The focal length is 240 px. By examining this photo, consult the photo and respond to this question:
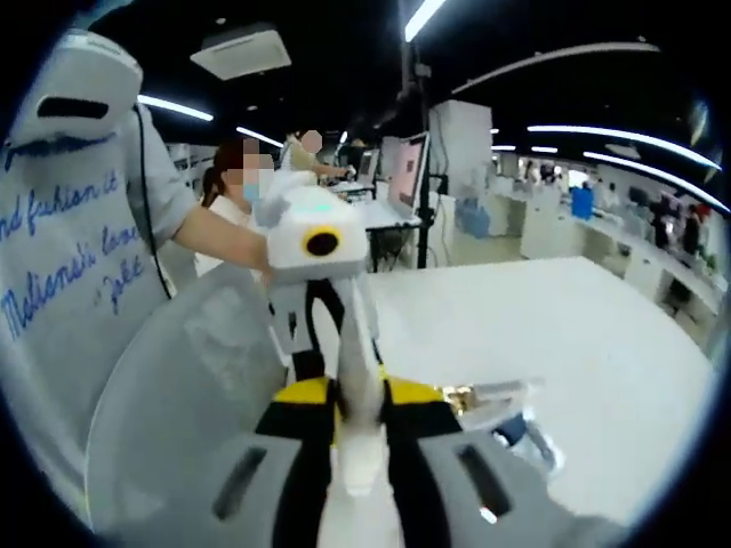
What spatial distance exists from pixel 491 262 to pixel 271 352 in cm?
260.7

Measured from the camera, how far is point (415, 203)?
59.9cm

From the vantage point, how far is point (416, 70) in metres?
0.54

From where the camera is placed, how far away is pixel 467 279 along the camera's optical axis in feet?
1.95

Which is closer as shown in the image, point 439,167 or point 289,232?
point 289,232

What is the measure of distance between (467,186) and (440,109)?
1.69 meters

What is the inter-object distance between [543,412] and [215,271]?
513 mm

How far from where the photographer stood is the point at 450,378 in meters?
0.31

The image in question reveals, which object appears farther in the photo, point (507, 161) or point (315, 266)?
point (507, 161)

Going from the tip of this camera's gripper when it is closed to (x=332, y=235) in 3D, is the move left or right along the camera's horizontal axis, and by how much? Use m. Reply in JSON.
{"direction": "left", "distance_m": 0.030}

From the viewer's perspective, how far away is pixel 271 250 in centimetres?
16.5

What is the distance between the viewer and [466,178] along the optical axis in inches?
152.81

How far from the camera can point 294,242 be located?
0.510 ft

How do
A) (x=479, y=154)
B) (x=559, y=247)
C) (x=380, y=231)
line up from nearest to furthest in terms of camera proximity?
(x=380, y=231)
(x=559, y=247)
(x=479, y=154)

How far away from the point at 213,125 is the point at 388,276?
18.272 feet

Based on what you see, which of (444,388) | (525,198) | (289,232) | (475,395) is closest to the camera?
(289,232)

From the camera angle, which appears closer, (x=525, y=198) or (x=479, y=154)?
(x=525, y=198)

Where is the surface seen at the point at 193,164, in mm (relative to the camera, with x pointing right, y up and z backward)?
(-3573, 2294, -3839)

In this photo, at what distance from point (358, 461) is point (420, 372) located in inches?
9.85

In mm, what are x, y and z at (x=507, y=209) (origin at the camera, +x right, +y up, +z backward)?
(2237, 948, -3056)

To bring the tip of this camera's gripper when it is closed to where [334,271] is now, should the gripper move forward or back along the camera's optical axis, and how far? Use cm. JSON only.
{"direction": "forward", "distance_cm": 6.1}

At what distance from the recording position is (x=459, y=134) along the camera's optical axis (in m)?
3.63

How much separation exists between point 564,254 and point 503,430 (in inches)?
101.06

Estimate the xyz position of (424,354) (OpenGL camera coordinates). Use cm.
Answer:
(10.4, -13.4, -36.3)

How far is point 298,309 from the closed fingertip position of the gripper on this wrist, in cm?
8.0

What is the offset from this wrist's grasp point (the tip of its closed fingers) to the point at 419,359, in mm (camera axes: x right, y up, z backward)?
(83, -83, -226)

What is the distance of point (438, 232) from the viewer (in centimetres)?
200.6
